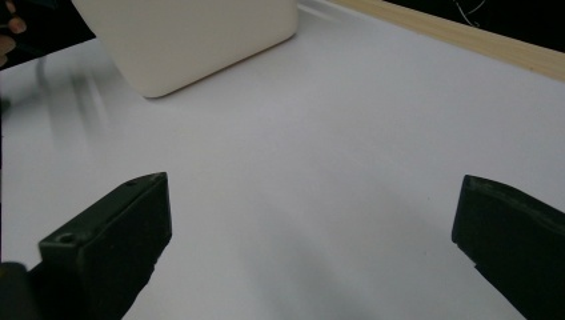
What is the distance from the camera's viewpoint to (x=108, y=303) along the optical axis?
6.1 cm

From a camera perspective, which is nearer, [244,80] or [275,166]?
[275,166]

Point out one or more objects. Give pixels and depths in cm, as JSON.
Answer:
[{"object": "bin", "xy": [193, 40], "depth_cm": 33.1}]

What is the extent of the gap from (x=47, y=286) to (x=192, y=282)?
161mm

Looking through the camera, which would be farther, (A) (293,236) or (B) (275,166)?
(B) (275,166)

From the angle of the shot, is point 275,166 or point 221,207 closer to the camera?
point 221,207

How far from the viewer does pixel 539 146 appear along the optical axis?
0.779 ft

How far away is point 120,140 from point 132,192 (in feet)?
0.930

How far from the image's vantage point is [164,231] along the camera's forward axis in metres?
0.083

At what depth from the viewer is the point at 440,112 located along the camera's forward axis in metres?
0.280

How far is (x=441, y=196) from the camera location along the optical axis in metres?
0.217

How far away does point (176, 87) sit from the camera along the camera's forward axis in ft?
1.169

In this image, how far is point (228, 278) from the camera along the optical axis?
20.0cm

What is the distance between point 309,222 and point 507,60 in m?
0.296

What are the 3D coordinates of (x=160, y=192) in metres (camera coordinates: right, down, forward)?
(-0.034, 0.009, 0.082)

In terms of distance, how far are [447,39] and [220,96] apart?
0.318m

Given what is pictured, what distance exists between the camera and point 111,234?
0.203ft

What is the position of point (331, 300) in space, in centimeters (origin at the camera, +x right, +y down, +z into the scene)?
(3.1, 8.8, 18.1)
